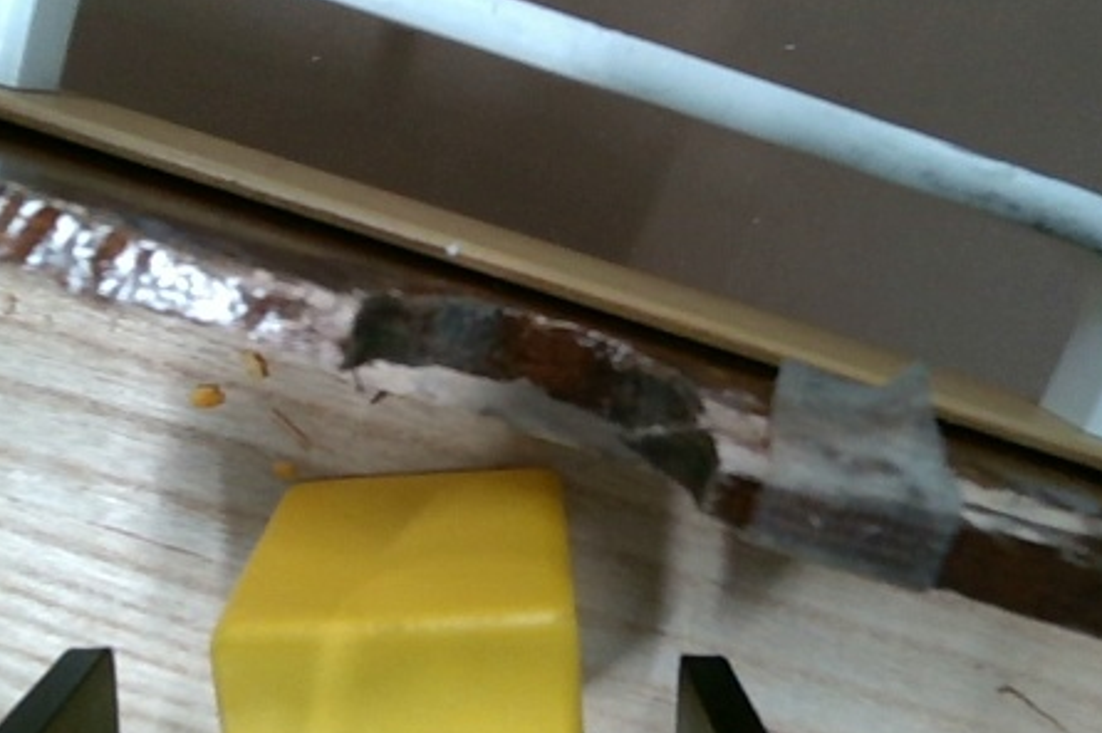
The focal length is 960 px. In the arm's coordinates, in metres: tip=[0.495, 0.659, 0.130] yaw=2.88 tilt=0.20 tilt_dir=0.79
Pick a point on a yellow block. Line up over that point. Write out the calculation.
Yellow block: at (394, 654)
Where the gripper would land: (406, 679)
Error right in the picture ≈ 0.004 m
Error up in the picture ≈ 0.026 m
Picture right, in the arm's axes = (cos(yaw), sin(yaw)) = (cos(2.88), sin(2.88)) = (-0.966, 0.259)
Picture up, in the arm's axes = (-sin(yaw), cos(yaw)) = (-0.259, -0.966)
Move = error right × picture right + error up × picture up = 0.004 × (-0.966, 0.259) + 0.026 × (-0.259, -0.966) = (-0.011, -0.024) m
Goal = tip + move = (0.495, 0.659) + (-0.011, -0.024) = (0.484, 0.635) m
Distance to move = √((-0.011)² + (-0.024)²) = 0.026 m
Lined up before moving (within 0.02 m)? 0.026 ≥ 0.02, so no
